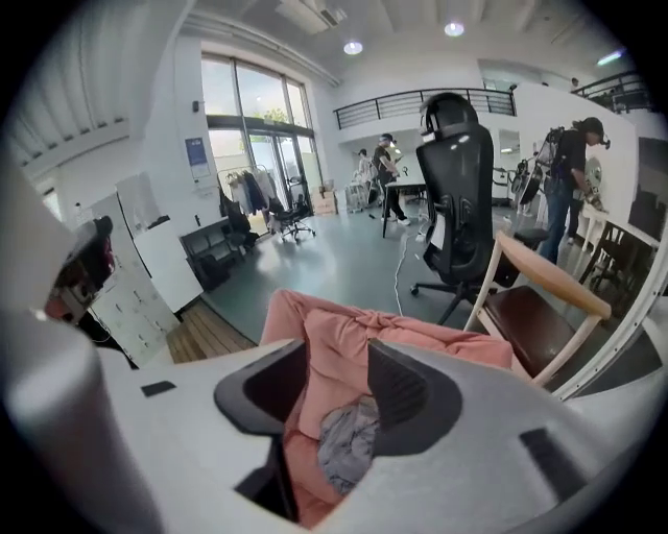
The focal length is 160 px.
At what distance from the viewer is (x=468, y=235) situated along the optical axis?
1.949 ft

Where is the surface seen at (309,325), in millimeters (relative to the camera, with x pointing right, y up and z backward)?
(-71, -170, -410)

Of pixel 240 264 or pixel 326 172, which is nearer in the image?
pixel 240 264

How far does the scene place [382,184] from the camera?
2.520 meters

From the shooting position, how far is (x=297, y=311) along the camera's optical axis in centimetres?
44.4

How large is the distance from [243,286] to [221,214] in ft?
4.931

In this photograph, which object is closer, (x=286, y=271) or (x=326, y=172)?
(x=286, y=271)

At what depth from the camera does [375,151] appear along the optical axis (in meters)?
2.369

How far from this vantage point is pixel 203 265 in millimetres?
1633

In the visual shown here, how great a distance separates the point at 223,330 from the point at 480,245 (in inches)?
76.61

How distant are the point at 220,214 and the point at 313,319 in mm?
2903

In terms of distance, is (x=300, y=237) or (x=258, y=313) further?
(x=300, y=237)

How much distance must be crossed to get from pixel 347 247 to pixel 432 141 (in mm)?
1757

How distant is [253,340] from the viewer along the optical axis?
106.6 centimetres

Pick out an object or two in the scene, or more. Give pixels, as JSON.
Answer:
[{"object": "seat", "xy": [335, 354]}, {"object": "cloth", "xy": [347, 444]}]

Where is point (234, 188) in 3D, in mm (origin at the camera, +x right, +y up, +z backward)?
(-1819, 1357, -2402)

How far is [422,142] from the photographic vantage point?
1.892ft

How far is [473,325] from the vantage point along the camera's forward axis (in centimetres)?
51.0
